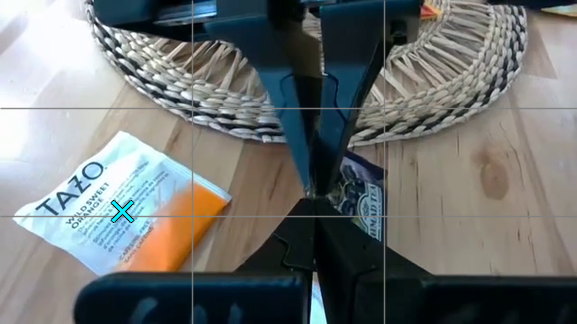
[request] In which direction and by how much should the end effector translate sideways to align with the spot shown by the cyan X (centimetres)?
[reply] Left by 9.3cm.
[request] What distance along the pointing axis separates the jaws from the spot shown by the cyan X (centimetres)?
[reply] Around 3.0cm.
